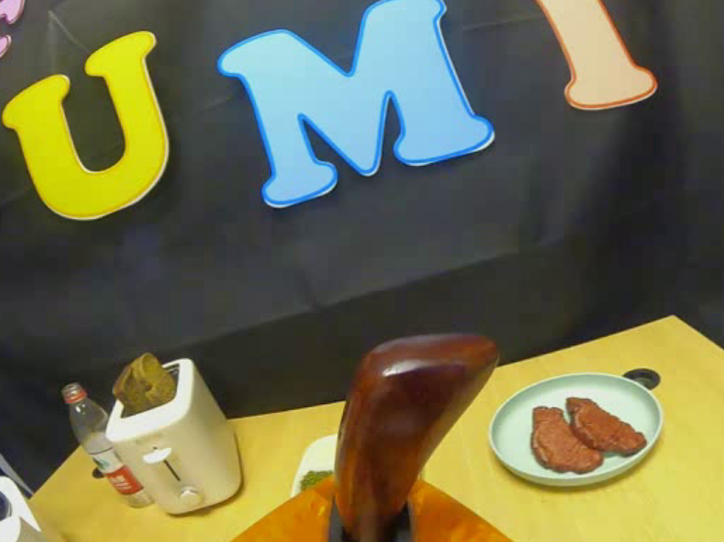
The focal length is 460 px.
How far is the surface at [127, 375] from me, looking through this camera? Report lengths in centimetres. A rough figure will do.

54 centimetres.

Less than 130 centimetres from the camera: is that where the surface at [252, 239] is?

Yes.

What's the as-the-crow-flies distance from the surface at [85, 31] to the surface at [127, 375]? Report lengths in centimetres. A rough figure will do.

71 centimetres.

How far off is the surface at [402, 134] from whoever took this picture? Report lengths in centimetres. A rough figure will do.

65 centimetres.

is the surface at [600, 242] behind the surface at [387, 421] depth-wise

Yes.

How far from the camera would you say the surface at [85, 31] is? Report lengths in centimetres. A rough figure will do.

61 centimetres.

